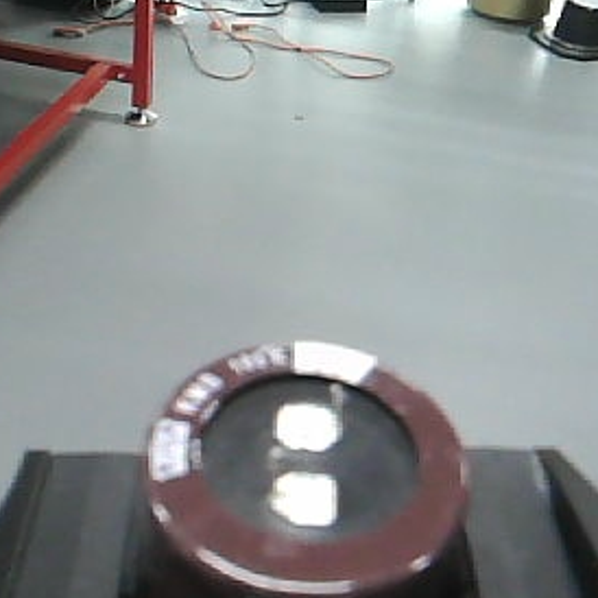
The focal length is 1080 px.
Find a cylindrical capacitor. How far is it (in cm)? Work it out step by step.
Pixel: (306, 476)
Endpoints: (144, 563), (447, 575)
Size in pixels = sqrt((447 - 144)**2 + (575 - 563)**2) = 303 px
Actual size ~ 2.6 cm
Depth = focal length * actual size / size in pixels = 1080 * 2.6 / 303 = 9.3 cm
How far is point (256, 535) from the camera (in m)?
0.091
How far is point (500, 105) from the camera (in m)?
2.893
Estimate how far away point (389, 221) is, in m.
2.328
